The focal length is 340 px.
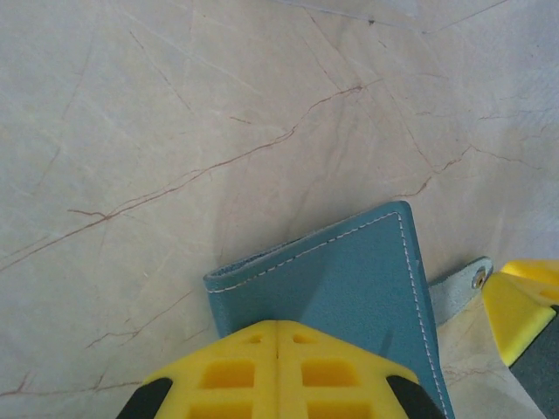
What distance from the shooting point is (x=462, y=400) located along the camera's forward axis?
0.17 metres

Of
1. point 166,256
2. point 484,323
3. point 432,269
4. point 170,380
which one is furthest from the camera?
point 484,323

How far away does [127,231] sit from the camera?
82mm

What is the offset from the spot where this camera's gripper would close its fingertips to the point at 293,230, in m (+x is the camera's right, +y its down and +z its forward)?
(0.005, -0.029, 0.017)

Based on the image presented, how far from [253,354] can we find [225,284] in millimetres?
21

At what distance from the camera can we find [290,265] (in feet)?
0.32

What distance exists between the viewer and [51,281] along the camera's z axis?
7.4cm

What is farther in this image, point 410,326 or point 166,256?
point 410,326

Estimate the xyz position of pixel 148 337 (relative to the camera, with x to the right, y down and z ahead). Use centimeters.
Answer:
(-3.1, 3.2, 8.5)

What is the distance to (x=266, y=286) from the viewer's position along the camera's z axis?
0.09 metres

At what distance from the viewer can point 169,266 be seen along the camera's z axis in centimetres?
8.8

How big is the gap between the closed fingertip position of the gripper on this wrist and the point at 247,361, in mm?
24

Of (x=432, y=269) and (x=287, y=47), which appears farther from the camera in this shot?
(x=432, y=269)

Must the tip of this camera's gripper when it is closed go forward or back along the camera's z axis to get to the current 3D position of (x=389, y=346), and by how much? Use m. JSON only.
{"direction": "forward", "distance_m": 0.031}

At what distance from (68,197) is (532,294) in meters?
0.17

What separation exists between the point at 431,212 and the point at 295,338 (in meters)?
0.10

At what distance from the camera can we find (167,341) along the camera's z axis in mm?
88

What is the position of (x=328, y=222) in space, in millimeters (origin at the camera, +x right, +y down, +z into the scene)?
(19, 4, 118)

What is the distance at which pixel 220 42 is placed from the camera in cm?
9.5

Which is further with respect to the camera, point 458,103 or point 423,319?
point 458,103

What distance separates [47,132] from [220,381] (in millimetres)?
65

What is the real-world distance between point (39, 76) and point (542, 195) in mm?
275

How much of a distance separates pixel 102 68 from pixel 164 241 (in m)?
0.04

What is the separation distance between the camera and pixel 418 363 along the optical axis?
133 mm

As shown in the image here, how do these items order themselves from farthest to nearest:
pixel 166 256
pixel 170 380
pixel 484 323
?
pixel 484 323
pixel 166 256
pixel 170 380

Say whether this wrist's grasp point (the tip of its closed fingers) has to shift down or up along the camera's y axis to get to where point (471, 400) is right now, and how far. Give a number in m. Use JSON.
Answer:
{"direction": "down", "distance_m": 0.064}

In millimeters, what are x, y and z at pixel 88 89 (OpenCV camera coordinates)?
(-42, -27, 77)
